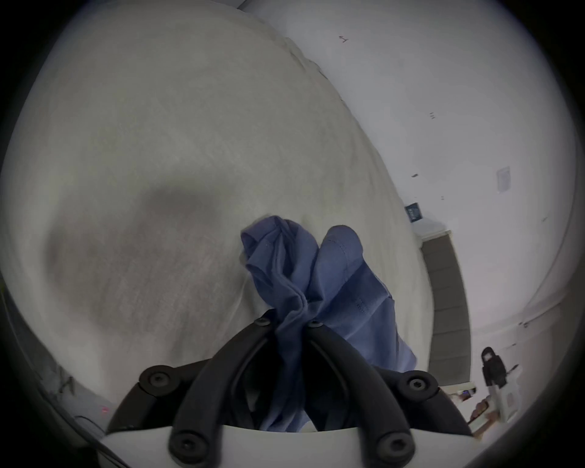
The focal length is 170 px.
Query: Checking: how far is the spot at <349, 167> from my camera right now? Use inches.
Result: Around 12.5 in.
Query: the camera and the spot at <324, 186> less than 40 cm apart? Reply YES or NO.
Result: YES
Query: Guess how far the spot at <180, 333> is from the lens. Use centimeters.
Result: Estimated at 7.0 cm.
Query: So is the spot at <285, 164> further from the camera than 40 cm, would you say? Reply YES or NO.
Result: NO
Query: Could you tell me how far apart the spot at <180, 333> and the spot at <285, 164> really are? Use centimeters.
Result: Estimated: 16.5 cm.
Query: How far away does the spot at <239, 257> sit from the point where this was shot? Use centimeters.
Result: Somewhere near 10.9 cm.
